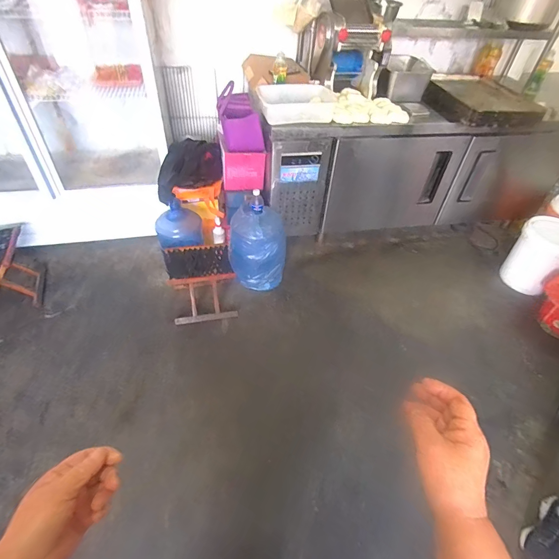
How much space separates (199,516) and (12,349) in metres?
1.098

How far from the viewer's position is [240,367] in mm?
1600

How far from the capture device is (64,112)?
2.057 meters

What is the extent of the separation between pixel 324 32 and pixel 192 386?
1759 mm

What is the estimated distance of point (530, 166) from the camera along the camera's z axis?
2246mm

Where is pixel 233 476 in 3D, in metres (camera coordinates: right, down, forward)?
(-0.169, 0.724, 1.271)

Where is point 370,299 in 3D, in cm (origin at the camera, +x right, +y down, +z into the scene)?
(50.6, 11.0, 193.4)

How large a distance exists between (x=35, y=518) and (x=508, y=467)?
1642 millimetres

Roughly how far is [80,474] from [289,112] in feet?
5.198

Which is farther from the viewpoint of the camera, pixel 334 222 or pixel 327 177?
pixel 334 222

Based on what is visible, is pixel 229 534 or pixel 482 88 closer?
pixel 229 534

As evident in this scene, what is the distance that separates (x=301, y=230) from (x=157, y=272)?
853 millimetres

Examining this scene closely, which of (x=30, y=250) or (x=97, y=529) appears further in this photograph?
(x=30, y=250)

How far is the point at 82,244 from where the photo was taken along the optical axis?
2051 mm

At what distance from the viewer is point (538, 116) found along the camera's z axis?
5.771 feet

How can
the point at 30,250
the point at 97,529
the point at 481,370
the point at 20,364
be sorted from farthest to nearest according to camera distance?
the point at 30,250, the point at 481,370, the point at 20,364, the point at 97,529

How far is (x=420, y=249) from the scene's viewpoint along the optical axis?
98.20 inches

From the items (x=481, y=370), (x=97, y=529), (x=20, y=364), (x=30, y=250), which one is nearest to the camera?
(x=97, y=529)

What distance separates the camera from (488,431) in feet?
4.430

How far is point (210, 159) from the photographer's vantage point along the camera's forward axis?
182.1 cm

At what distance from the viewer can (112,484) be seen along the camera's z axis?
14.45 inches

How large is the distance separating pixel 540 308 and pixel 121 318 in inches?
85.12

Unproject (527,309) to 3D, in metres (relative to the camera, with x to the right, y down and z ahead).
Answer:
(1.437, 0.174, 2.003)
